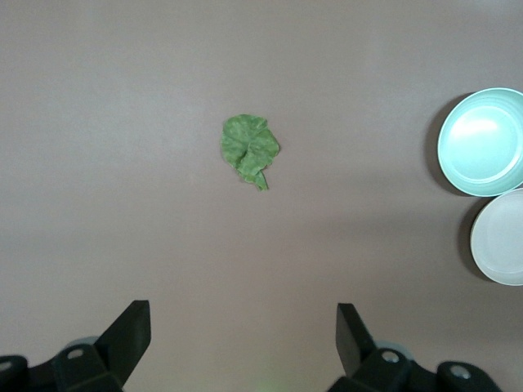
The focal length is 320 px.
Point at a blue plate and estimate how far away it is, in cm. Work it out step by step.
Location: (480, 143)
Edge pixels: (480, 91), (480, 195)
Apparent size = 195 - 91 = 104 px
Physical size: about 19.4 cm
Distance from the camera = focal length * physical size / apparent size = 320 * 19.4 / 104 = 59.7 cm
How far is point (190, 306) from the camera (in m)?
0.66
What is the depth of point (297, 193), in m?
0.62
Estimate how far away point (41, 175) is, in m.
0.61
